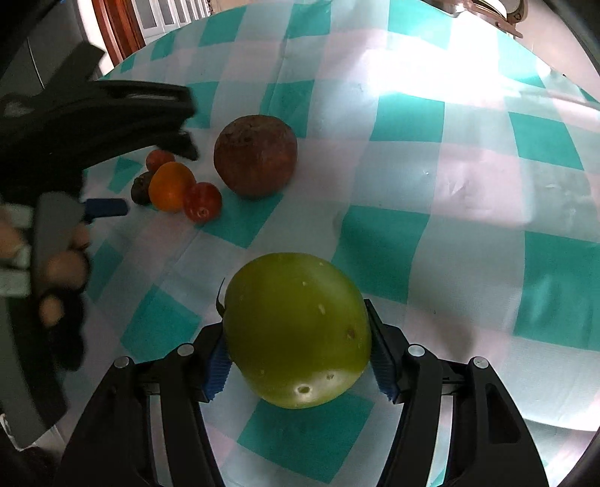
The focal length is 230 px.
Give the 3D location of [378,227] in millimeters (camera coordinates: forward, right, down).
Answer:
(129, 45, -13)

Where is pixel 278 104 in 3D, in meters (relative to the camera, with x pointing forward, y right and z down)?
(0.182, -0.021, -0.133)

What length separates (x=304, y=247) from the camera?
0.147 meters

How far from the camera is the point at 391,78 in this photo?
14.0 centimetres

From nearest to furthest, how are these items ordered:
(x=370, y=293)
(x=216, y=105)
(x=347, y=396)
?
(x=347, y=396) → (x=370, y=293) → (x=216, y=105)

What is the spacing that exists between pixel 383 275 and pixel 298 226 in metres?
0.067

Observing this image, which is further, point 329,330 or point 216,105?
point 216,105

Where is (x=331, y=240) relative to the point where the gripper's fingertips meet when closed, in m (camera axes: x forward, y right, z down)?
(0.016, 0.018, -0.042)

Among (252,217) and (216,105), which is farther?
(216,105)

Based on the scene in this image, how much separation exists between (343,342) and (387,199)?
0.310 feet

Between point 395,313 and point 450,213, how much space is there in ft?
0.198

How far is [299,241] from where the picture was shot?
150 millimetres

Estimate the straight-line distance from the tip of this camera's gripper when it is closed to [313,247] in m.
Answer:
0.041

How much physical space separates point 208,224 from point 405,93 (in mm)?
190

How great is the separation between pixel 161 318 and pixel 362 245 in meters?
0.140

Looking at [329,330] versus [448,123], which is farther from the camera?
[448,123]

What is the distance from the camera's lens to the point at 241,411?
3.88 inches

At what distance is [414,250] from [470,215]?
0.037 meters

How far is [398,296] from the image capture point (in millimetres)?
107

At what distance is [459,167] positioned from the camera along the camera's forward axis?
4.28 inches

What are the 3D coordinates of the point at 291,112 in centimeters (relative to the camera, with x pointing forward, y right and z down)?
(18.0, -0.9, -12.2)

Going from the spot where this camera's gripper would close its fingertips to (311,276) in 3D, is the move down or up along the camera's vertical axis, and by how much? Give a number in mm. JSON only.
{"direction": "up", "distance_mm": 27}

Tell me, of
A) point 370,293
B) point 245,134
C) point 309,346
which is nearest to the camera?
point 309,346

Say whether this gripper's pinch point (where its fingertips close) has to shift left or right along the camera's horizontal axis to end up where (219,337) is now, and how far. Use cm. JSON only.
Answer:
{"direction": "left", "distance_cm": 3.3}

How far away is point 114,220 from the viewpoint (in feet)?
0.637

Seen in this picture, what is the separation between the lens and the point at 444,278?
9.1cm

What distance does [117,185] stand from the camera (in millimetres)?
229
